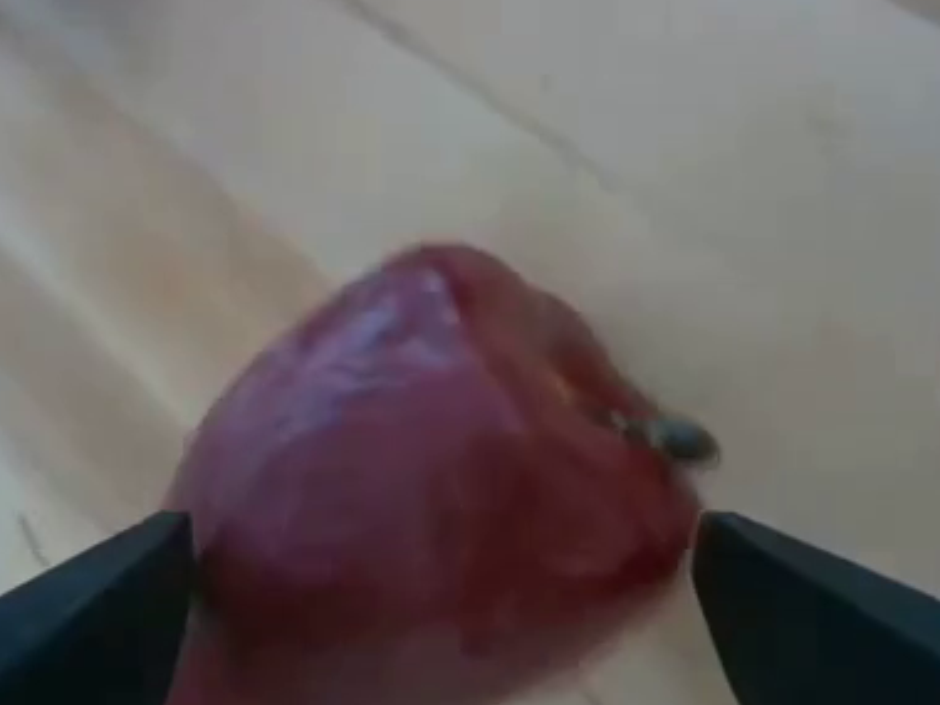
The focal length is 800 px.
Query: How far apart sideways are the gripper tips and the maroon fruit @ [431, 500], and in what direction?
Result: 0.5 centimetres to the left.
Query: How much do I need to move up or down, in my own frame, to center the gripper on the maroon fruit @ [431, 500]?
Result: 1.1 centimetres up.
